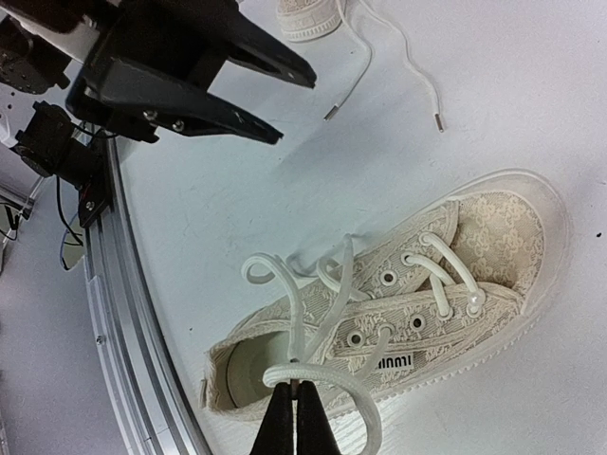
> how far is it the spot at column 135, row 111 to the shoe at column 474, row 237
About 190 millimetres.
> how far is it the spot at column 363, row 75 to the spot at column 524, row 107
About 161 millimetres.
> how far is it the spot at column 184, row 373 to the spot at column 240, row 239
About 133 millimetres.
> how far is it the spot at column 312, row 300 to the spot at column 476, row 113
About 208 millimetres.
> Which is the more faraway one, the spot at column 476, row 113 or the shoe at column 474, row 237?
The spot at column 476, row 113 is further.
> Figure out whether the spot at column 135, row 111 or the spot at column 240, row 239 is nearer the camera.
The spot at column 135, row 111 is in front.
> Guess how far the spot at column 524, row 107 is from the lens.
Maybe 217 millimetres.
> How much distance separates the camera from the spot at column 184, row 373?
About 262 millimetres.
